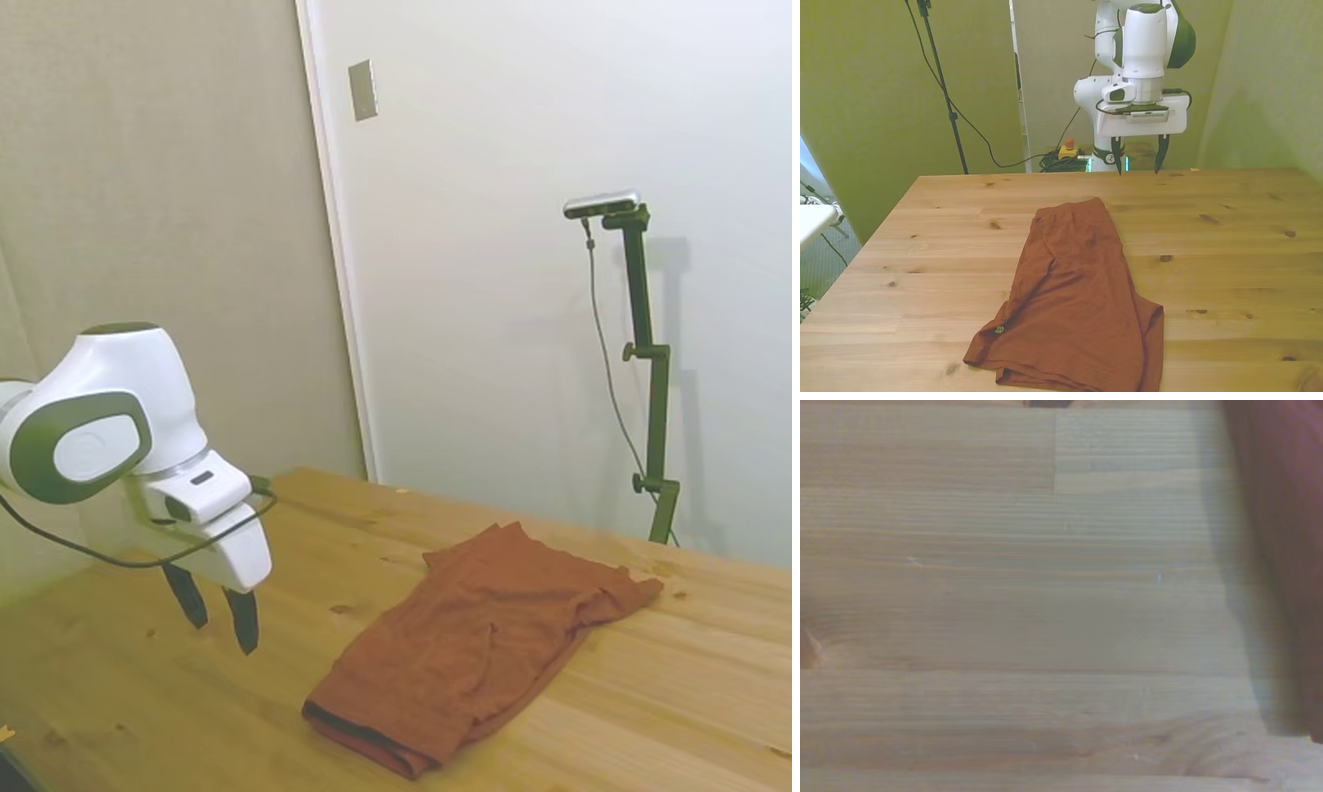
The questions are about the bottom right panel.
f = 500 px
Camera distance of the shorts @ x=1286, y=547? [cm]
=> 25.0 cm
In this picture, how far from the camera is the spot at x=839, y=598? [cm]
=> 25.5 cm
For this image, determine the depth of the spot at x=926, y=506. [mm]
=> 261 mm
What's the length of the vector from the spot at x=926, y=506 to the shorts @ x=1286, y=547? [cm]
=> 18.2 cm
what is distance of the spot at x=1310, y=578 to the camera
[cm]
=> 23.9 cm
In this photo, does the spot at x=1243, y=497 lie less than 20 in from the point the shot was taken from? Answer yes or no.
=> yes
